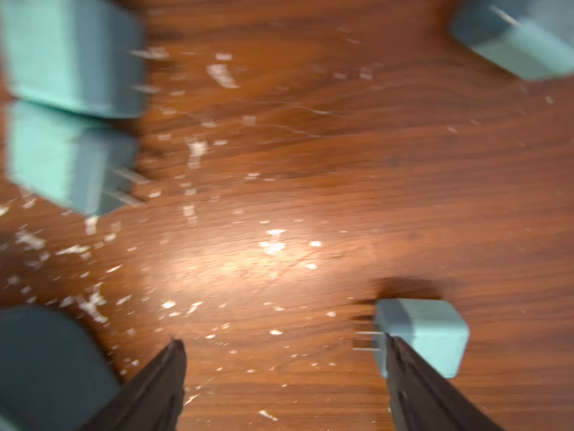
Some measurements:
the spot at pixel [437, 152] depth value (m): 0.14
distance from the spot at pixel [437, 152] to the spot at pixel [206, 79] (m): 0.13
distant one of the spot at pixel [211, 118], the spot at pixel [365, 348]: spot at pixel [365, 348]
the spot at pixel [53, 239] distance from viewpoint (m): 0.16
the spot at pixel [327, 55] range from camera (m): 0.12
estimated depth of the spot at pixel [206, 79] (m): 0.12
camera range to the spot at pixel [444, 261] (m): 0.16
